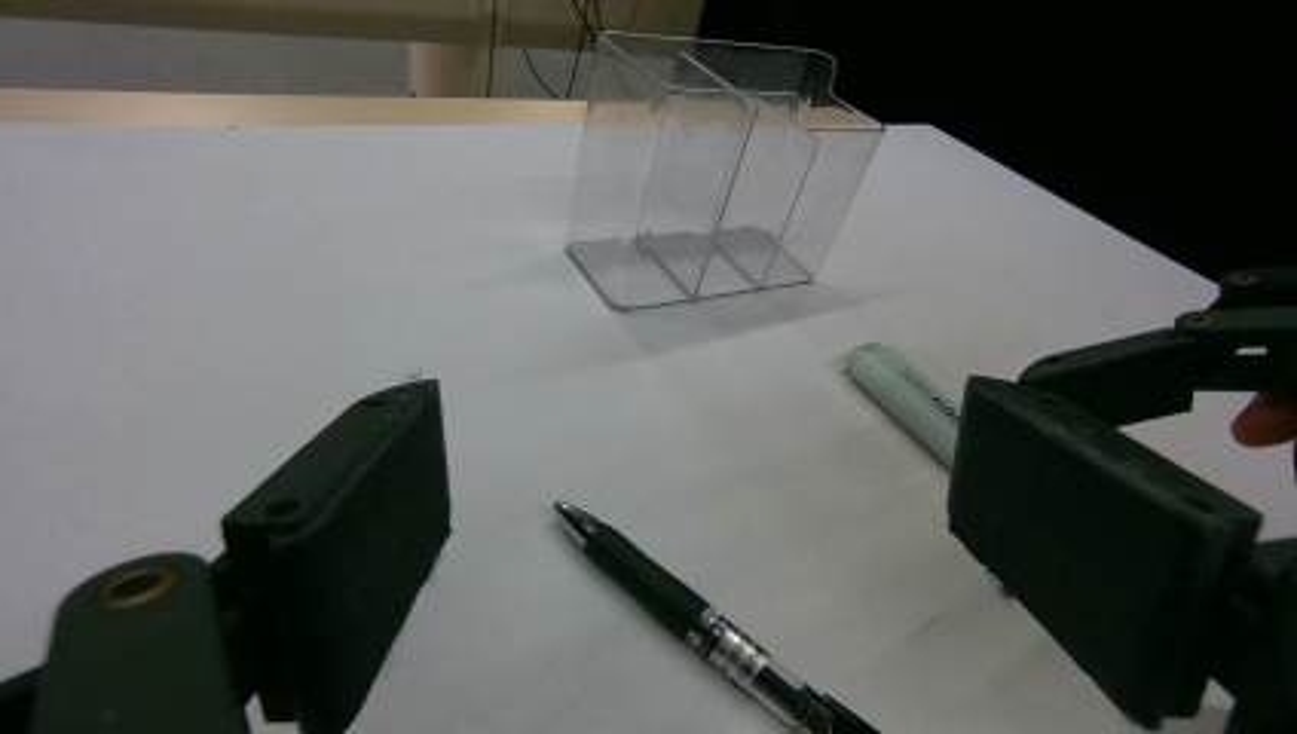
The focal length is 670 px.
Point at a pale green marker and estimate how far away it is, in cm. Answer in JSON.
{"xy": [900, 402], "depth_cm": 27.6}
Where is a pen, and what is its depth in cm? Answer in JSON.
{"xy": [689, 622], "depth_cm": 18.1}
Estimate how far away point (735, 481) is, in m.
0.23
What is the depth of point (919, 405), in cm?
27.2
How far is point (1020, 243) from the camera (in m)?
0.47
